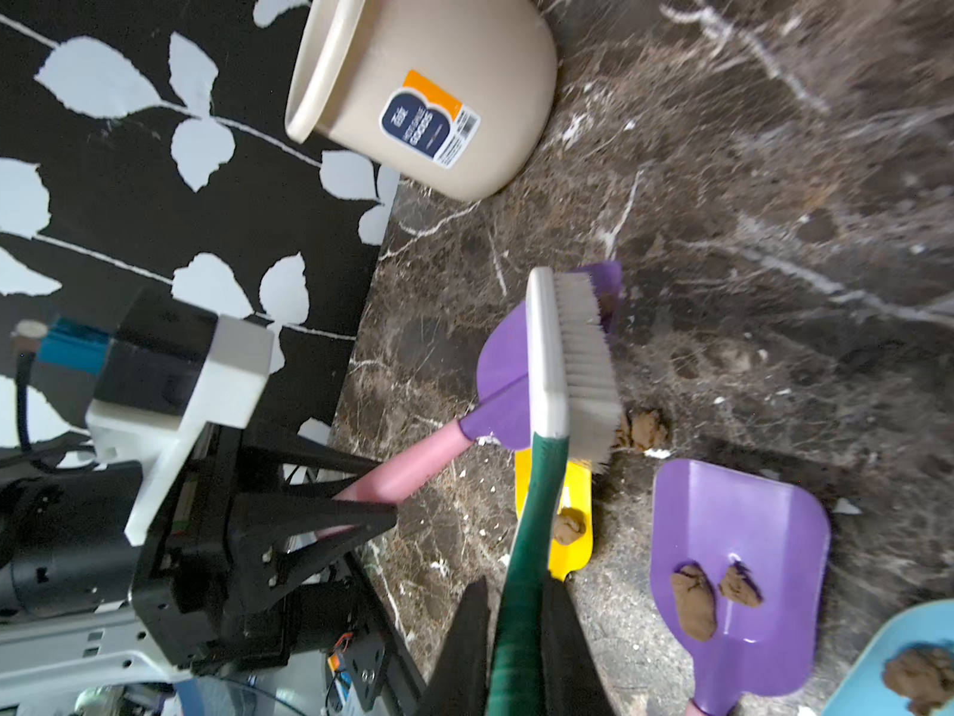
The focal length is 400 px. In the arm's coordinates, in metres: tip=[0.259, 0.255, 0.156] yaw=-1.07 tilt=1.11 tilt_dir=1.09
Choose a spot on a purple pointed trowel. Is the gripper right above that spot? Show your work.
Purple pointed trowel: pixel (728, 515)
Spot straight below the gripper: (733, 572)
Offset right in the picture ≈ 0.003 m
Offset up in the picture ≈ 0.021 m
Picture right, in the arm's axes = (cos(yaw), sin(yaw)) = (cos(-1.07), sin(-1.07)) = (0.480, -0.877)
Picture up, in the arm's axes = (-sin(yaw), cos(yaw)) = (0.877, 0.480)
Move = offset right * picture right + offset up * picture up = 0.003 * (0.480, -0.877) + 0.021 * (0.877, 0.480) = (0.020, 0.007) m
Goal = tip + move = (0.259, 0.255) + (0.020, 0.007) = (0.279, 0.262) m
Length of the move = sqrt(0.020^2 + 0.007^2) = 0.021 m
Lined up (within 0.02 m)? 0.021 >= 0.02, so no
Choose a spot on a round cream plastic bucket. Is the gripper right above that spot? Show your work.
Round cream plastic bucket: pixel (422, 80)
Spot straight below the gripper: (733, 572)
Offset right in the picture ≈ -0.113 m
Offset up in the picture ≈ 0.298 m
Picture right, in the arm's axes = (cos(yaw), sin(yaw)) = (cos(-1.07), sin(-1.07)) = (0.480, -0.877)
Picture up, in the arm's axes = (-sin(yaw), cos(yaw)) = (0.877, 0.480)
Move = offset right * picture right + offset up * picture up = -0.113 * (0.480, -0.877) + 0.298 * (0.877, 0.480) = (0.207, 0.242) m
Goal = tip + move = (0.259, 0.255) + (0.207, 0.242) = (0.466, 0.497) m
Length of the move = sqrt(0.207^2 + 0.242^2) = 0.318 m
Lined up (within 0.02 m)? 0.318 >= 0.02, so no
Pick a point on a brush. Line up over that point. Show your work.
Brush: pixel (573, 398)
Spot straight below the gripper: (733, 572)
Offset right in the picture ≈ 0.004 m
Offset up in the picture ≈ 0.049 m
Picture right, in the arm's axes = (cos(yaw), sin(yaw)) = (cos(-1.07), sin(-1.07)) = (0.480, -0.877)
Picture up, in the arm's axes = (-sin(yaw), cos(yaw)) = (0.877, 0.480)
Move = offset right * picture right + offset up * picture up = 0.004 * (0.480, -0.877) + 0.049 * (0.877, 0.480) = (0.045, 0.020) m
Goal = tip + move = (0.259, 0.255) + (0.045, 0.020) = (0.304, 0.275) m
Length of the move = sqrt(0.045^2 + 0.020^2) = 0.049 m
Lined up to begin with (within 0.02 m)? 0.049 >= 0.02, so no
